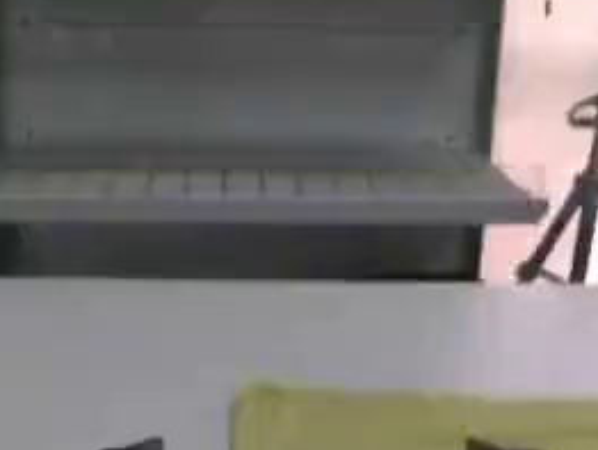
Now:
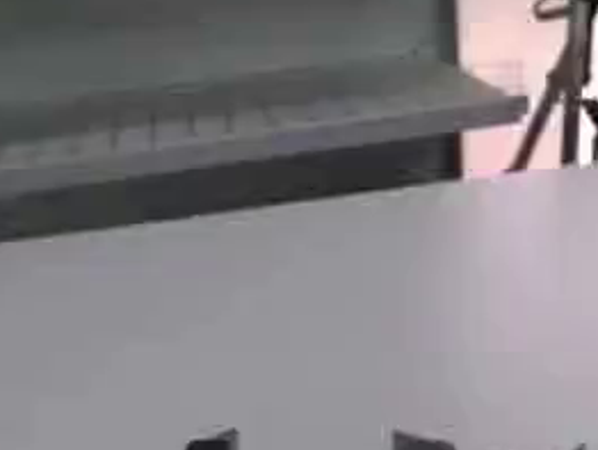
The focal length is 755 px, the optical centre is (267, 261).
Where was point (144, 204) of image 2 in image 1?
[170, 246]
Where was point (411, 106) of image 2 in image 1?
[437, 193]
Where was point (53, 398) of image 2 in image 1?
[57, 433]
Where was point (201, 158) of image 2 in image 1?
[230, 214]
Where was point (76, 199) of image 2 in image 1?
[106, 232]
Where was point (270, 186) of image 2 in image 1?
[292, 246]
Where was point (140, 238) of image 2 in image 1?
[159, 291]
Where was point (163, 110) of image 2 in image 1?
[201, 161]
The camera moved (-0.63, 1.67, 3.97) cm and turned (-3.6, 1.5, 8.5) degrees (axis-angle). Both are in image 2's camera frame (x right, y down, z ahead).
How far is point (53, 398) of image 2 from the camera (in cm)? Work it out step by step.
Same point in image 1: (57, 433)
Lens distortion: small
With the camera's turn undone = (57, 433) rotated by (3.6, -1.5, -8.5) degrees = (63, 415)
Shift in y = 415 − 398 = 17 px
Pixels from centre = 415 − 261 = 154 px
Depth = (focal length × move down − pixels from centre × move ahead) / shift = (755 × 1.67 − 154 × 3.97) / 17 = (1260.85 − 611.38) / 17 = 649.47 / 17 = 38.2 cm
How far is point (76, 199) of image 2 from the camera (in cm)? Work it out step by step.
Same point in image 1: (106, 232)
Lens distortion: small
With the camera's turn undone = (106, 232) rotated by (3.6, -1.5, -8.5) degrees = (79, 210)
Shift in y = 210 − 199 = 11 px
Pixels from centre = 210 − 261 = -51 px
Depth = (focal length × move down − pixels from centre × move ahead) / shift = (755 × 1.67 − (-51) × 3.97) / 11 = (1260.85 − (-202.47)) / 11 = 1463.32 / 11 = 133.0 cm
